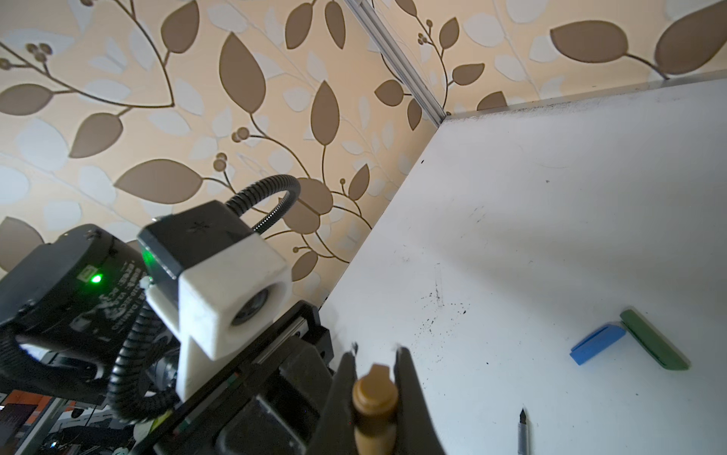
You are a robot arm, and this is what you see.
Less than 130 cm from the camera: is that where the surface at (x=429, y=204) is?
Yep

Is the surface at (x=384, y=297) at a shallower depth than the surface at (x=406, y=111)?
Yep

Is the camera more than 130 cm away from the surface at (x=164, y=200)?
Nope

Is the surface at (x=253, y=233) or the surface at (x=242, y=365) the nearer one?
surface at (x=253, y=233)

Depth of the surface at (x=343, y=67) from the viewer (cm)? Leave out the unit.
69.7

If you stretched a string from the surface at (x=253, y=233) straight to the surface at (x=164, y=200), how long would it be (cm)? Leave out the unit.
65.3

